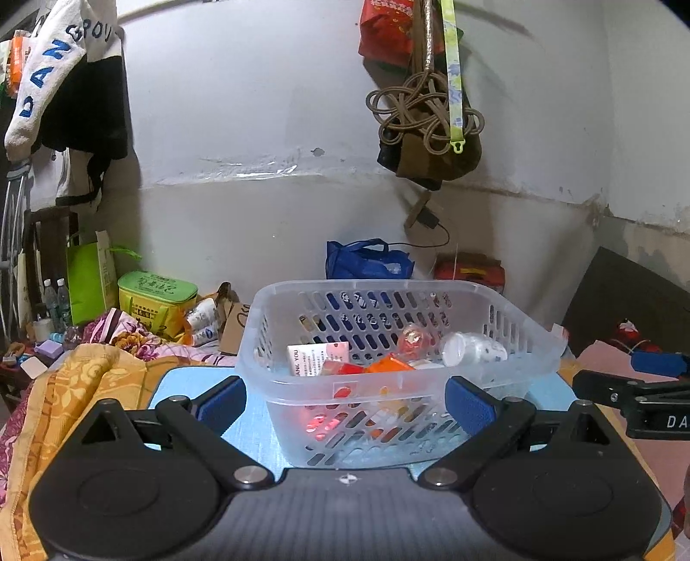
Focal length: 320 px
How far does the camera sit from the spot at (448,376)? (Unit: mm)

Approx. 216 millimetres.

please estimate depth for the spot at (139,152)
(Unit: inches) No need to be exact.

Approx. 33 inches.

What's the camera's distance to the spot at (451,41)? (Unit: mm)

Approx. 536 millimetres.

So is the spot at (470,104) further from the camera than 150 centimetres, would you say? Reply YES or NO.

NO.

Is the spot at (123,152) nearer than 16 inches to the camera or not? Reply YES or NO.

NO.

